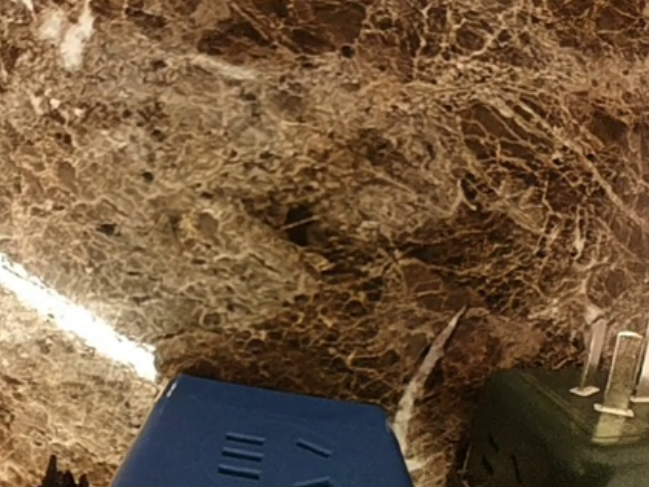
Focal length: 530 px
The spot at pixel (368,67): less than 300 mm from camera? yep
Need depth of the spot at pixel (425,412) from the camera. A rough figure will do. approximately 138 mm
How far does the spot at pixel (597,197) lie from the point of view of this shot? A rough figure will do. approximately 137 mm
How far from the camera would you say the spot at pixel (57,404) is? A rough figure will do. approximately 131 mm
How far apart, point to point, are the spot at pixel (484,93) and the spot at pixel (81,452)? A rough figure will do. approximately 149 mm
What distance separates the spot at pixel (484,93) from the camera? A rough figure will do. approximately 131 mm
